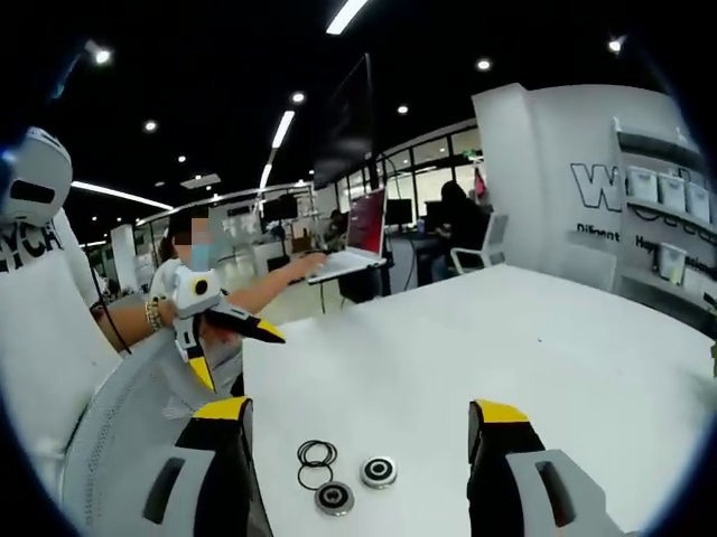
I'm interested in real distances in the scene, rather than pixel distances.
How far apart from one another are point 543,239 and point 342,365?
2166 millimetres

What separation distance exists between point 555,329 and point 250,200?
5.092 metres

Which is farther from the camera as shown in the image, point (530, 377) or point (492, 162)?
point (492, 162)

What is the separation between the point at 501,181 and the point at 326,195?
3145 millimetres

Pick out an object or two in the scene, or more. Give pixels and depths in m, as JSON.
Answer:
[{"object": "wheels", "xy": [380, 472], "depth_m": 0.201}]

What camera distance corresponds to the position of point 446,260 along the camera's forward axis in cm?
202.2

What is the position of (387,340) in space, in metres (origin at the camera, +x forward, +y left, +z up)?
(0.509, -0.057, -0.122)

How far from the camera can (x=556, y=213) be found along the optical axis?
1513 millimetres

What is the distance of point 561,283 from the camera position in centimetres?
70.3

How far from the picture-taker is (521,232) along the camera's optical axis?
185.4 centimetres

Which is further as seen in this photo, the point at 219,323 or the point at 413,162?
the point at 413,162

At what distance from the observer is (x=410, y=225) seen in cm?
278.7

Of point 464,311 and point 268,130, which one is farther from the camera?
point 268,130

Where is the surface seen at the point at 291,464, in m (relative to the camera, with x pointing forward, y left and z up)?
(0.227, 0.088, -0.228)

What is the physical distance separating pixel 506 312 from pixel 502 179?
2.037 meters

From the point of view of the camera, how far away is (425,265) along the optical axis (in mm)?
2096

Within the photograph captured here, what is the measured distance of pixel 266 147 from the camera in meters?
3.206

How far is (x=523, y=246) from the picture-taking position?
184.8 cm
